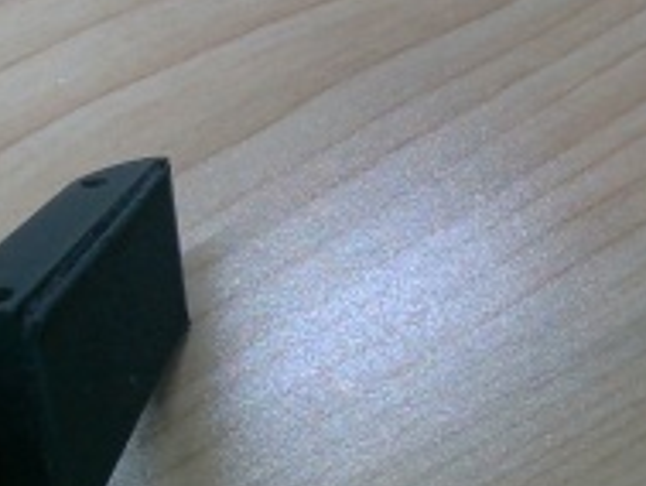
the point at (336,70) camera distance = 5 inches
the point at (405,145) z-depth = 4 inches
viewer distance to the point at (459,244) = 4 inches
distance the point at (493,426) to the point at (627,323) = 1 inch
